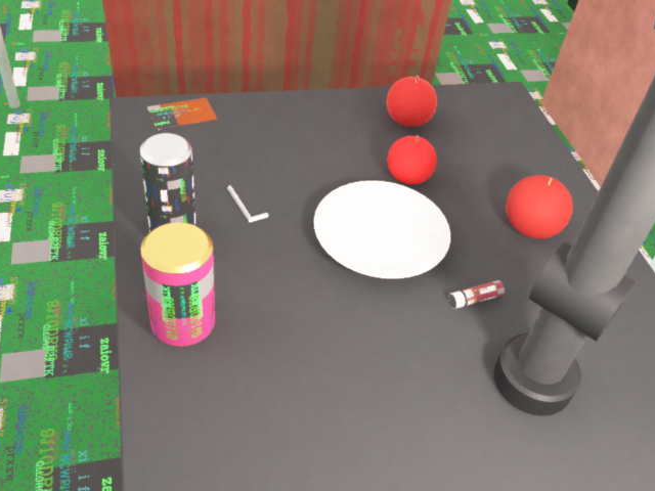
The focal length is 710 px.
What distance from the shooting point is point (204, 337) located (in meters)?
0.743

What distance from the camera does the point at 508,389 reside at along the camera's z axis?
71.8cm

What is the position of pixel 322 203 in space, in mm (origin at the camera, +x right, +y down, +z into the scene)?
(-6, -53, 882)

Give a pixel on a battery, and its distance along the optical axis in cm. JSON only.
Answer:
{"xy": [476, 294], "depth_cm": 80.8}

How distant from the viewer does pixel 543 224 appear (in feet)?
2.820

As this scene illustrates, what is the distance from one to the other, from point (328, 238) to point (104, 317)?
2.876 ft

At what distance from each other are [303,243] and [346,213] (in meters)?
0.074

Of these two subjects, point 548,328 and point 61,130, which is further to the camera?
point 61,130

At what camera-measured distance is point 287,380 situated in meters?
0.725

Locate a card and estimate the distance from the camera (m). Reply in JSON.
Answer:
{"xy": [181, 113], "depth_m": 1.015}

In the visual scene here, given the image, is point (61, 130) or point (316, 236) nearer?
point (316, 236)

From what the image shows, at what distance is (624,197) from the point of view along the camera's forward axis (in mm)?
530

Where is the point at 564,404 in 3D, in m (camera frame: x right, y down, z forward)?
(0.241, 0.162, 0.713)

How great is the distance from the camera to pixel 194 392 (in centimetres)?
70.6

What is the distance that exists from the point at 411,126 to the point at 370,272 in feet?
1.007

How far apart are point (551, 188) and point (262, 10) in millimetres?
743

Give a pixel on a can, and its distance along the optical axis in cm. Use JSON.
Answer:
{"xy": [168, 180], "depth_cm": 75.3}

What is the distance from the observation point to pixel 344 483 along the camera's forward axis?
654mm

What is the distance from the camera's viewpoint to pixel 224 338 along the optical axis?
0.754 meters
